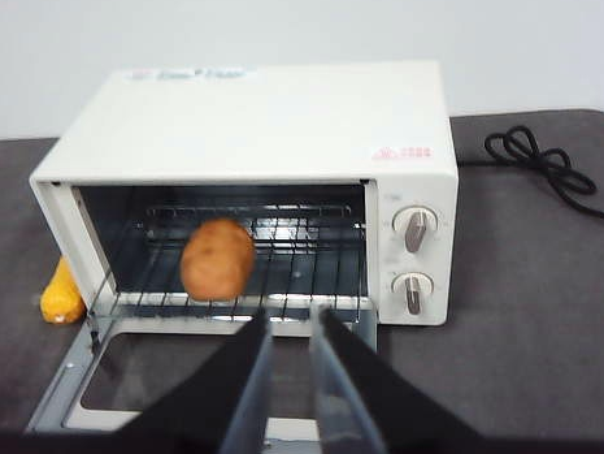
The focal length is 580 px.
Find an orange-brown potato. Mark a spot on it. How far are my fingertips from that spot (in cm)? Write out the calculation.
Where the fingertips would meet: at (298, 320), depth ≈ 13.4 cm
Orange-brown potato: at (217, 259), depth ≈ 50.7 cm
Ahead = object depth − fingertip depth = 50.7 − 13.4 = 37.3 cm
Right of the fingertips ≈ -7.0 cm
Down from the fingertips ≈ 1.9 cm
Total distance = √(ahead² + right² + down²) = √(37.3² + (-7.0)² + 1.9²) = 38.0 cm
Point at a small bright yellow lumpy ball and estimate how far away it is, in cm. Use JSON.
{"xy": [60, 294], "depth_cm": 62.3}
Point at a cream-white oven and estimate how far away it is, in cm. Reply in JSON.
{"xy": [277, 112], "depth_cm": 55.7}
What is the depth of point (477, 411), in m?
0.522
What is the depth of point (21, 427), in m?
0.540
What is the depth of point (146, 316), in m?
0.602
